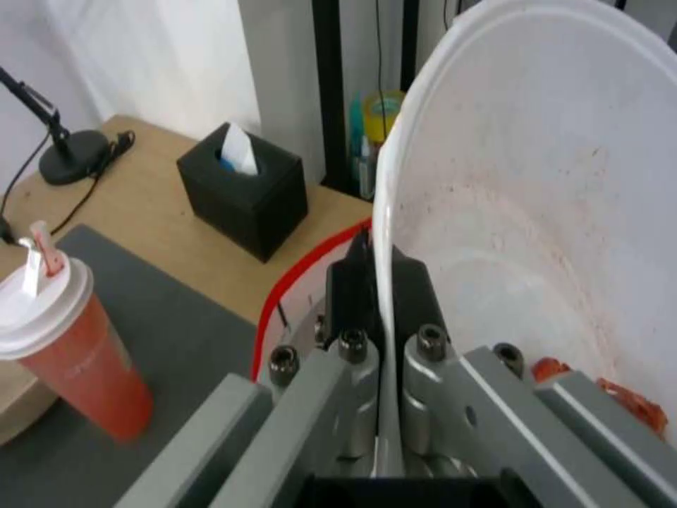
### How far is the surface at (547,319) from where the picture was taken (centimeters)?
about 19.7 centimeters

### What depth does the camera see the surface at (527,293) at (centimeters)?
about 19.8 centimeters

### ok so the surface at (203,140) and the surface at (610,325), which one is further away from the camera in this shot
the surface at (203,140)

